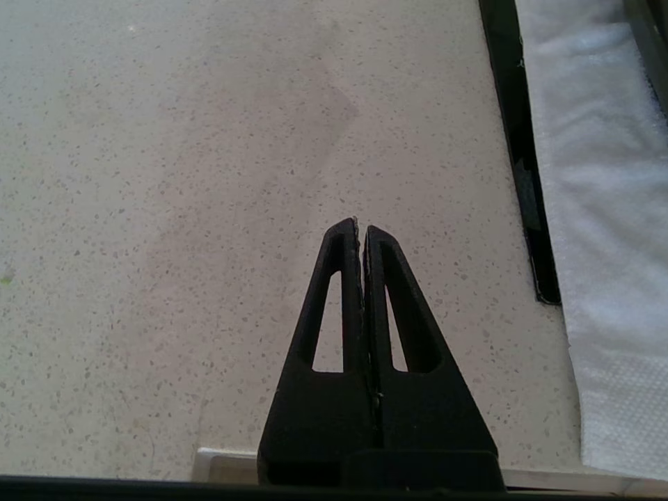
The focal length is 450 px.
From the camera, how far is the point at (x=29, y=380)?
10.1 inches

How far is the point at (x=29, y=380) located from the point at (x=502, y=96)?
15.4 inches

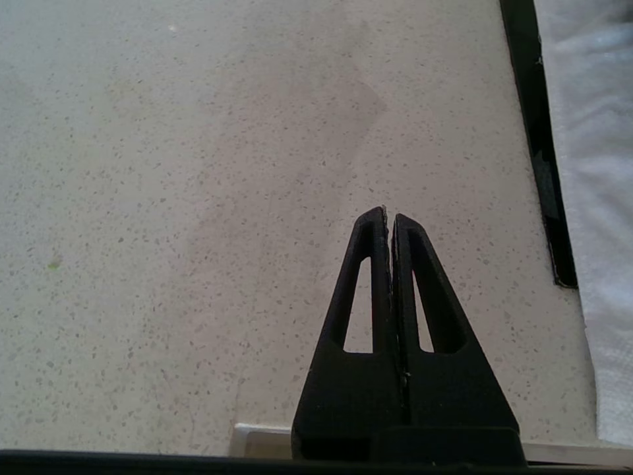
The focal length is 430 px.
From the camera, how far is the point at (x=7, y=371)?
10.9 inches

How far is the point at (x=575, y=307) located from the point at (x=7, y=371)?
14.3 inches

